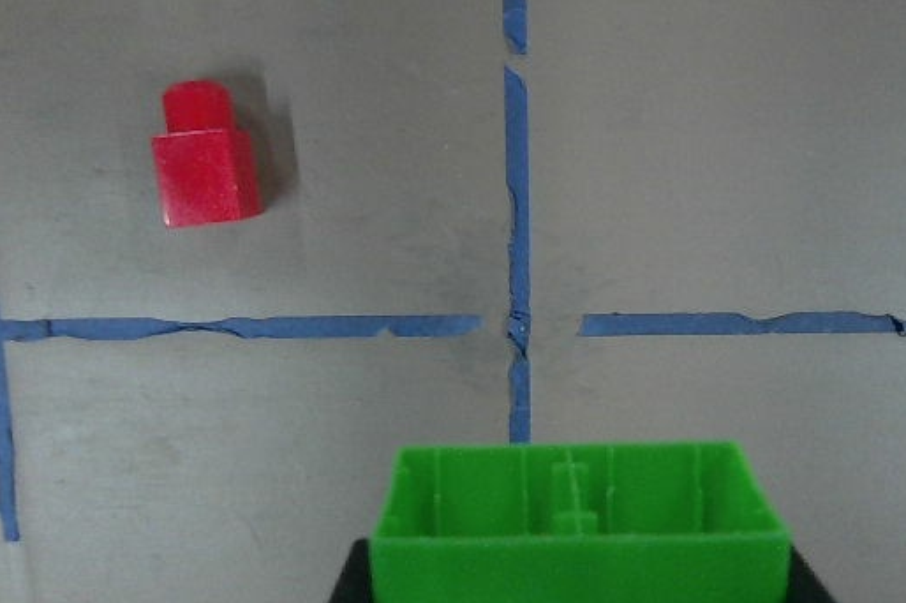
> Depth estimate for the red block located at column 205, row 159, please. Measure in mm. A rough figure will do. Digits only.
326
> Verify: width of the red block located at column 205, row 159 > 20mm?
yes
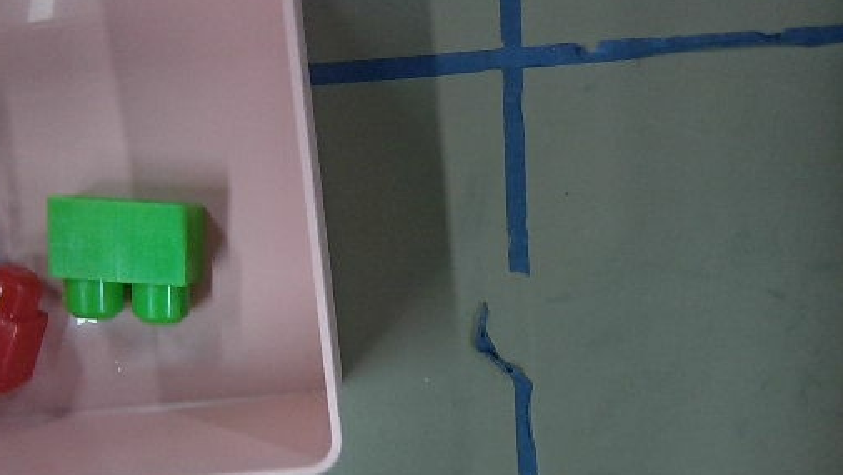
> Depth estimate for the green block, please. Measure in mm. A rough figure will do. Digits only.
356
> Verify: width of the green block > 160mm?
no
